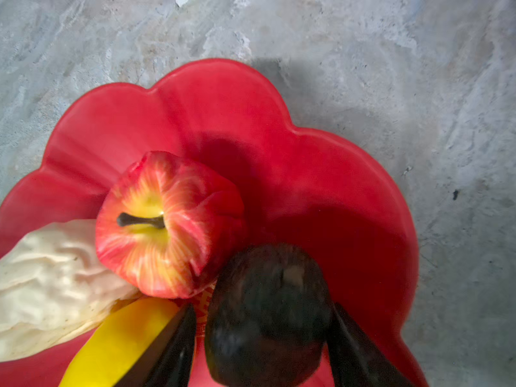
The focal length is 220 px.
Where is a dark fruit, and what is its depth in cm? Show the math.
Position in the image: (270, 281)
Endpoints: (207, 315), (332, 315)
Size in the image = 332 - 207 = 125 px
Real size ≈ 4.7 cm
Depth = focal length * real size / size in the image = 220 * 4.7 / 125 = 8.3 cm
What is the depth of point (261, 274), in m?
0.080
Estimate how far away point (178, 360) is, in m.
0.078
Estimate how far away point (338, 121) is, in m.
0.144
